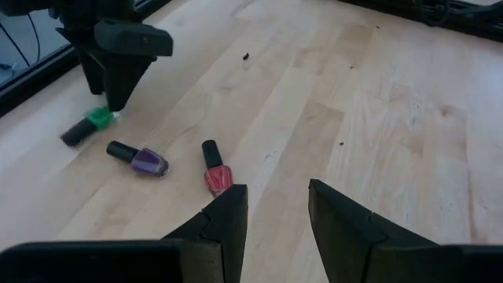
the purple bottle @ x=149, y=164/the red bottle @ x=218, y=173 closer to jaws ... the red bottle
